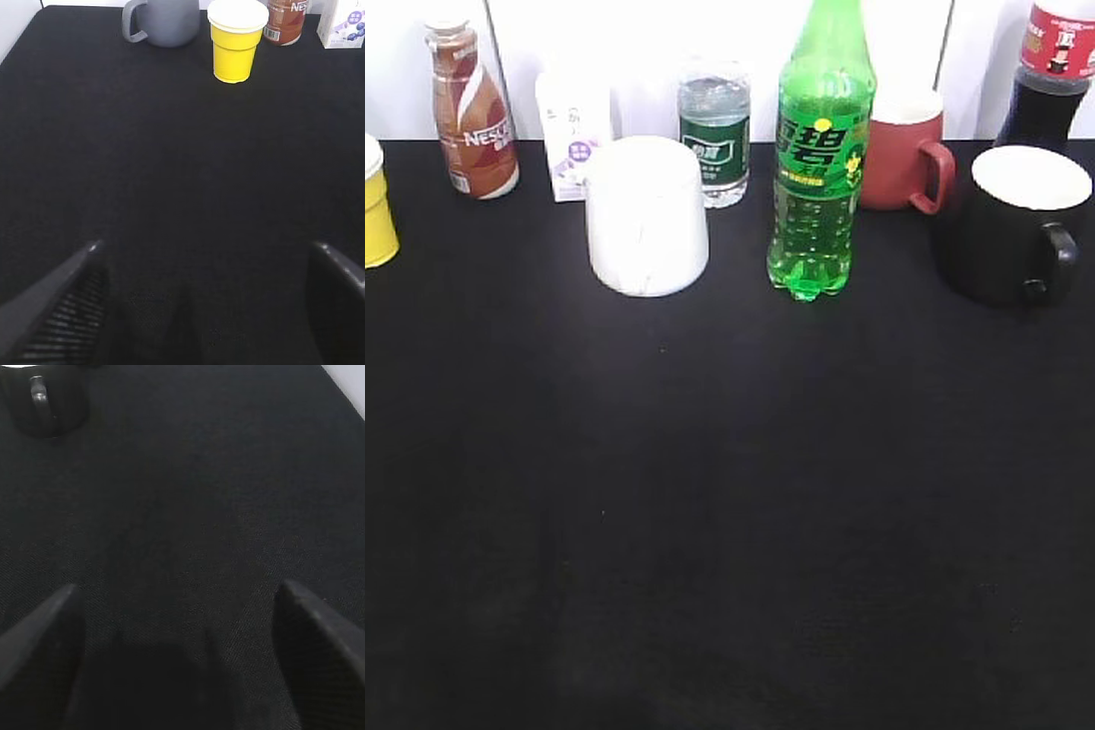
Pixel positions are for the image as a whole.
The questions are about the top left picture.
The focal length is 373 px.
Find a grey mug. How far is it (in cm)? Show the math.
Location: (162, 21)
Edges: (121, 24), (199, 24)
Apparent size = 199 − 121 = 78 px
Physical size ≈ 11.1 cm
Distance from the camera = focal length × physical size / apparent size = 373 × 11.1 / 78 = 53.1 cm
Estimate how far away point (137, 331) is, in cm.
26.8
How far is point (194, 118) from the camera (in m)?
0.429
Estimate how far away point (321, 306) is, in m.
0.096
